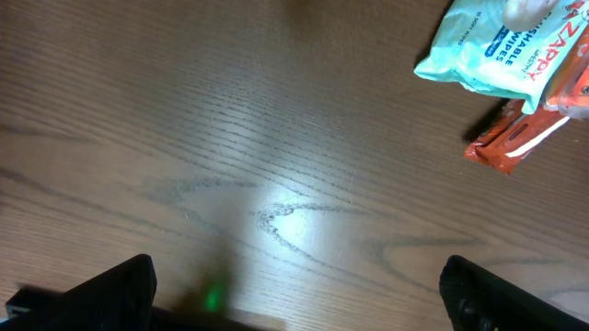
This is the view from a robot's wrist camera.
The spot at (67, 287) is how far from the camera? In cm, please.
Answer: 33.0
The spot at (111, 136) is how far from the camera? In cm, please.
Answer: 24.8
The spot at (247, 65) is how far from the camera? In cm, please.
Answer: 22.1
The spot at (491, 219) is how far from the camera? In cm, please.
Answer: 27.4
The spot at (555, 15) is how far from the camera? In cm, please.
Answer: 16.9
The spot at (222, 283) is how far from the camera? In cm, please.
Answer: 32.0
